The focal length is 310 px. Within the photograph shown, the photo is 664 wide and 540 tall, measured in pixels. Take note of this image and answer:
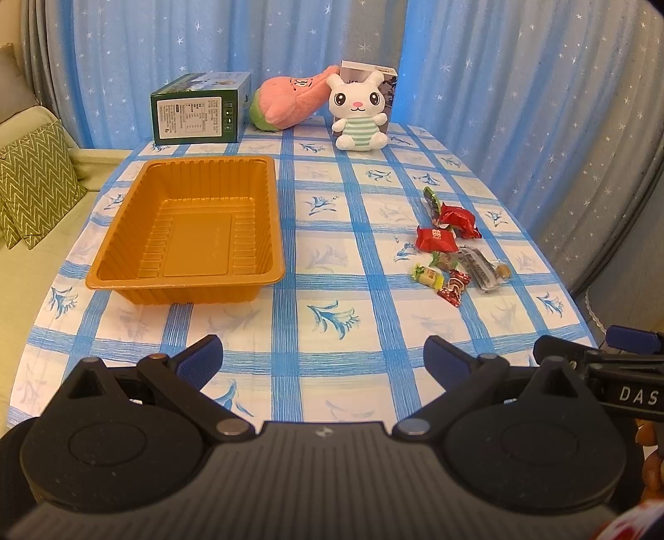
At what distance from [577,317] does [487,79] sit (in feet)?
2.492

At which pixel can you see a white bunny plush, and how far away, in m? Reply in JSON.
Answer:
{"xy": [359, 111], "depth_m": 0.610}

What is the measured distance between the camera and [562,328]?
1.189ft

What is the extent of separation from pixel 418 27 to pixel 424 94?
0.745ft

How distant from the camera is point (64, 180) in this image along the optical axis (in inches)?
34.52

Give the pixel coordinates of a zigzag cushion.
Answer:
[35, 178]

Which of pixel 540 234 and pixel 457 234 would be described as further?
pixel 540 234

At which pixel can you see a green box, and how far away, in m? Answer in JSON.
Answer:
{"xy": [197, 109], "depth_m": 0.576}

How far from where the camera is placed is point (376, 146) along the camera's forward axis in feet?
2.119

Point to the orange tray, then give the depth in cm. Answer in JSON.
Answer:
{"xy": [183, 283], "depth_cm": 27.5}

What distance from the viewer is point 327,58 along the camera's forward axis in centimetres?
82.2

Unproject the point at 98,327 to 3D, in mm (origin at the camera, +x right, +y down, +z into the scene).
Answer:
(-261, 75, 286)

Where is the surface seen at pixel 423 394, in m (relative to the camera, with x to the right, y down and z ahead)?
(0.102, 0.136, 0.288)

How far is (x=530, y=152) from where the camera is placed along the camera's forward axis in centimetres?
88.2

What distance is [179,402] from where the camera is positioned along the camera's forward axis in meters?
0.066

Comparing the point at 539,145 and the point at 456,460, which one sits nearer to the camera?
the point at 456,460

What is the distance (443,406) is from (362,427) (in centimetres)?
2.1

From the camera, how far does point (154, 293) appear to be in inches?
11.65

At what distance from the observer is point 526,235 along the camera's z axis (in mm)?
527

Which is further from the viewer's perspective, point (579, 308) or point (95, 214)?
point (579, 308)

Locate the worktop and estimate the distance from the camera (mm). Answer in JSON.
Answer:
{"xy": [333, 324], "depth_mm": 343}

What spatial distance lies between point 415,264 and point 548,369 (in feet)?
1.197

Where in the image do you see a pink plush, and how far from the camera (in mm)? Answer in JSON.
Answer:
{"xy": [290, 103], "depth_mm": 648}
